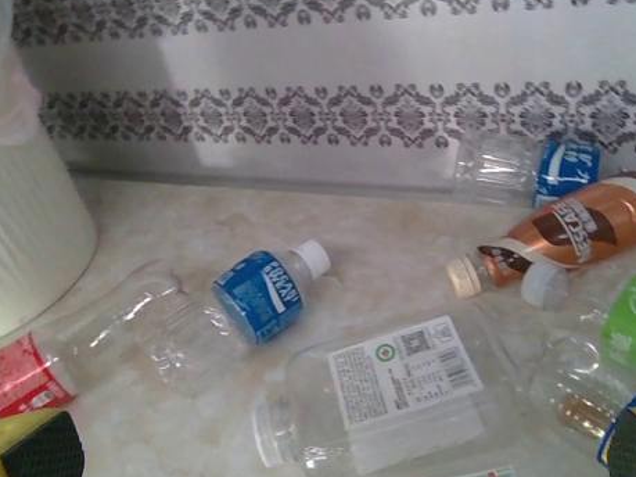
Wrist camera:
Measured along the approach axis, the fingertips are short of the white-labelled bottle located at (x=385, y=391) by 187 mm.
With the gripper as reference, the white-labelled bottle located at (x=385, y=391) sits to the right.
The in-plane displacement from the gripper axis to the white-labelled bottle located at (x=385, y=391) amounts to 26 mm right and 160 mm down.
